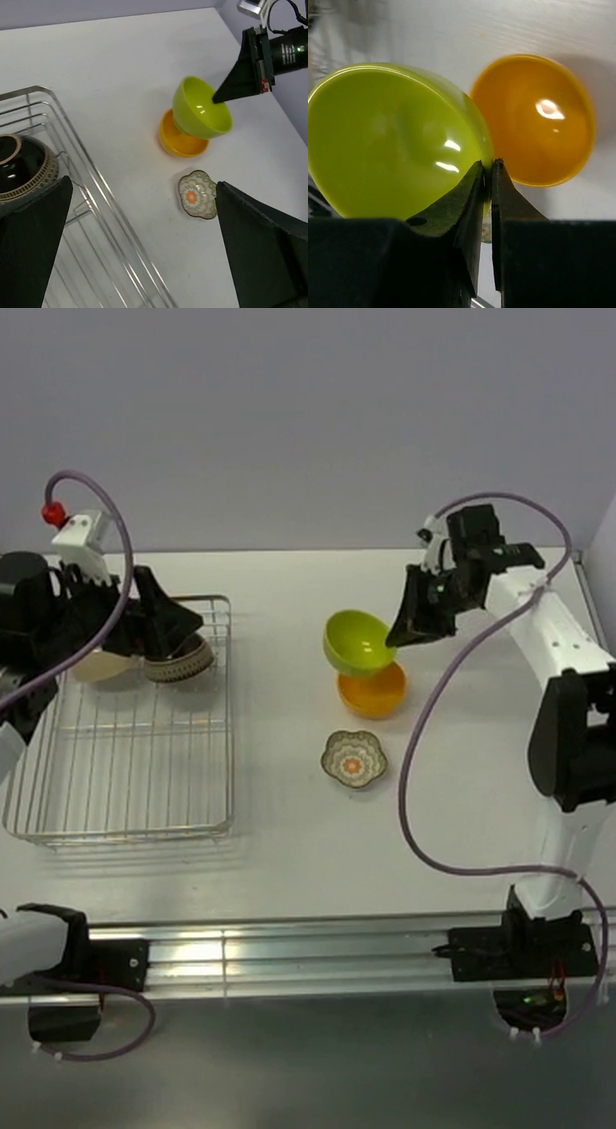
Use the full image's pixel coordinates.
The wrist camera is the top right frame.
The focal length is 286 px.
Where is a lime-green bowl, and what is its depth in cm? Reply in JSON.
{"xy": [385, 141], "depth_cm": 18.4}
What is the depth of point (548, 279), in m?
0.030
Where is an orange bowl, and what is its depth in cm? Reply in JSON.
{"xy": [540, 122], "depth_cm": 26.3}
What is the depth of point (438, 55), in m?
0.321
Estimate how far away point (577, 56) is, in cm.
24.2
